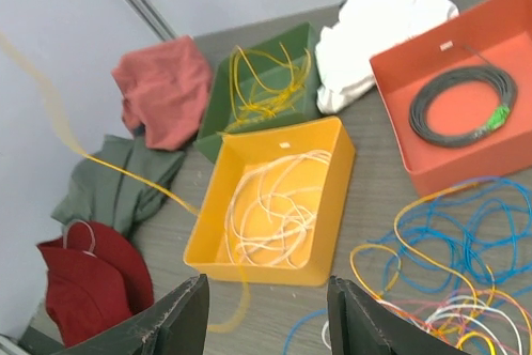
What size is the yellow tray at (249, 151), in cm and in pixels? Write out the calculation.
Real span ≈ 20.5 cm
Edge pixels: (253, 283), (285, 128)
Span in pixels = √((285 − 253)² + (283 − 128)²) = 158 px
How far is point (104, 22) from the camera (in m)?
0.846
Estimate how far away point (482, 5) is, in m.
0.474
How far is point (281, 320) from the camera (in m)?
0.490
